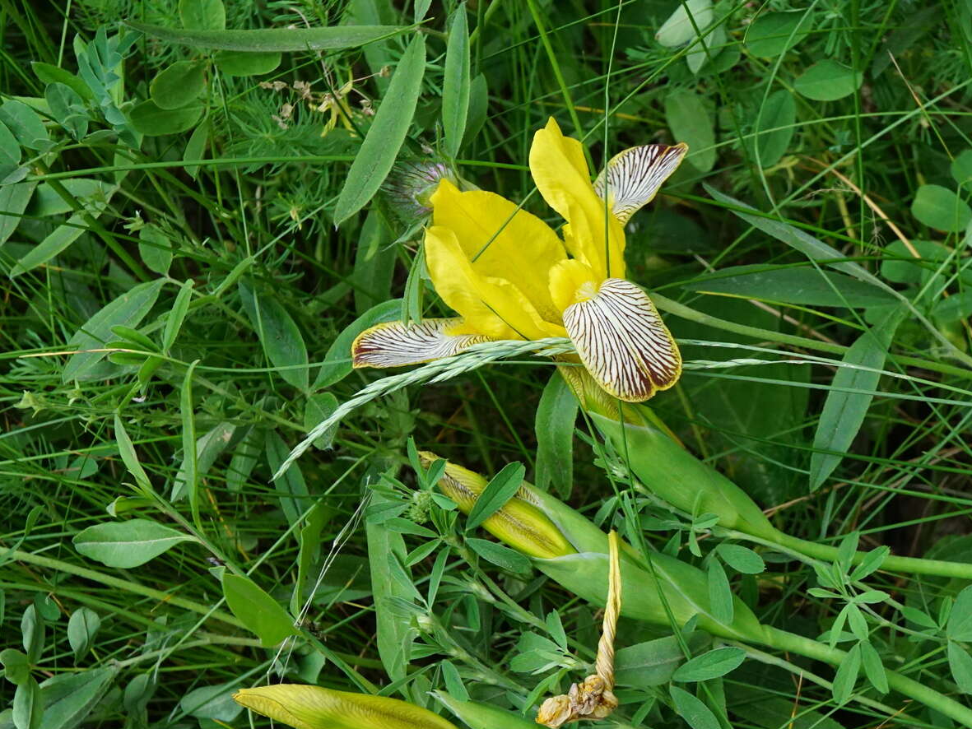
Looking at this picture, how long is the vetch leaf seen at x=383, y=132?
1) 0.037 m
2) 0.079 m
3) 0.054 m
1
how wide the broad green leaf seen at x=270, y=37 is?
0.004 m
distance from the broad green leaf seen at x=270, y=37 to the yellow iris flower seen at x=546, y=269?
1) 0.124 m
2) 0.235 m
3) 0.035 m
4) 0.066 m
4
Along its longest axis, how long is the broad green leaf seen at x=270, y=37?
1) 0.028 m
2) 0.050 m
2
Quick one: depth of the yellow iris flower seen at x=546, y=269?
1) 0.334 m
2) 0.171 m
1
distance from camera to the brown-veined white petal seen at x=411, y=341?
1) 0.173 m
2) 0.328 m
2
length the yellow iris flower seen at x=546, y=269 please
1) 0.066 m
2) 0.036 m
1
How much distance lies between the brown-veined white petal seen at x=411, y=341 and the vetch leaf seen at x=383, y=132, point to point?
1) 0.055 m
2) 0.039 m
2
